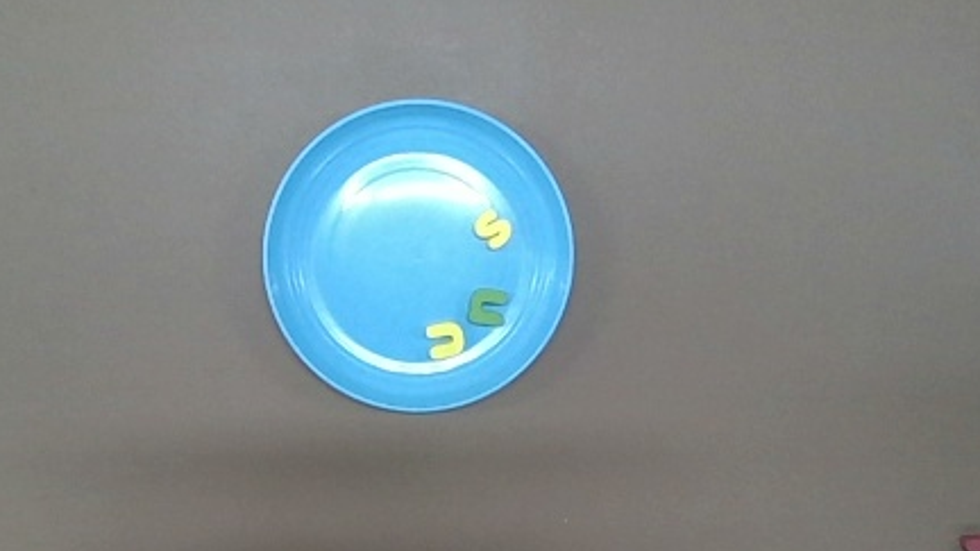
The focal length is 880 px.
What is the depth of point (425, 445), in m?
0.604
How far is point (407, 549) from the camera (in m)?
0.617
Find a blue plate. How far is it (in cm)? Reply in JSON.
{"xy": [418, 232], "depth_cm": 57.3}
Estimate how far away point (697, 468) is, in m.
0.610
